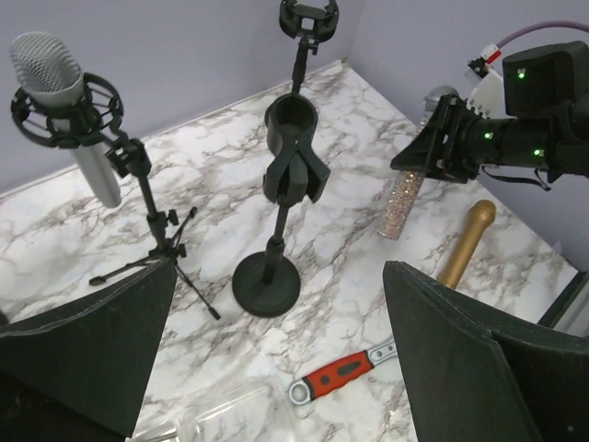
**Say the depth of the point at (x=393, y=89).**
89.1 cm

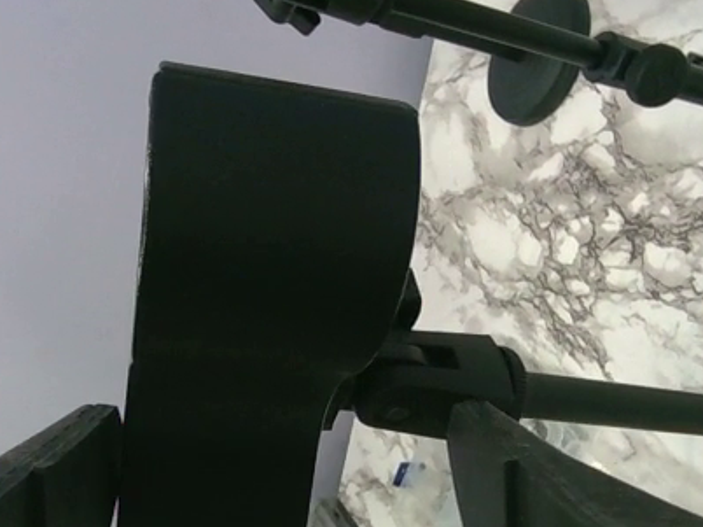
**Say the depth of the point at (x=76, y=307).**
71.4 cm

